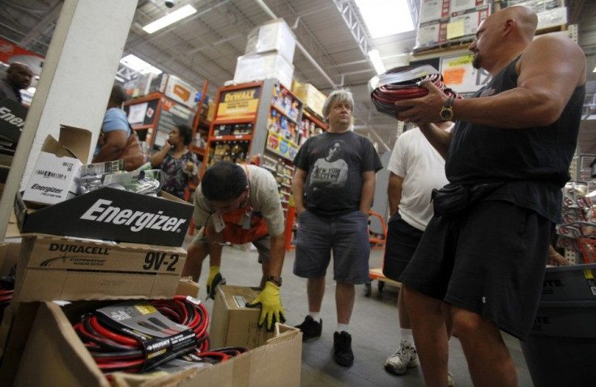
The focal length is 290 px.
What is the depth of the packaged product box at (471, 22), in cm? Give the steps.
Edges: (447, 26), (490, 14)
Actual size ≈ 40.1 cm
Size in pixels = √((490 − 447)² + (26 − 14)²) = 45 px
Depth = focal length × actual size / size in pixels = 290 × 40.1 / 45 = 258.4 cm
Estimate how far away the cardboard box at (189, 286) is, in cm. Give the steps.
Edges: (177, 286), (199, 289)
Actual size ≈ 8.2 cm
Size in pixels = √((199 − 177)² + (289 − 286)²) = 22 px
Depth = focal length × actual size / size in pixels = 290 × 8.2 / 22 = 108.1 cm
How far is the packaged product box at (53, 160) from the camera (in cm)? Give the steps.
Edges: (77, 127), (45, 205)
Actual size ≈ 23.8 cm
Size in pixels = √((77 − 45)² + (205 − 127)²) = 84 px
Depth = focal length × actual size / size in pixels = 290 × 23.8 / 84 = 82.2 cm
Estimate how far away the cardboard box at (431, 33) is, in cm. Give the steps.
Edges: (416, 34), (446, 34)
Actual size ≈ 28.6 cm
Size in pixels = 446 − 416 = 30 px
Depth = focal length × actual size / size in pixels = 290 × 28.6 / 30 = 276.5 cm
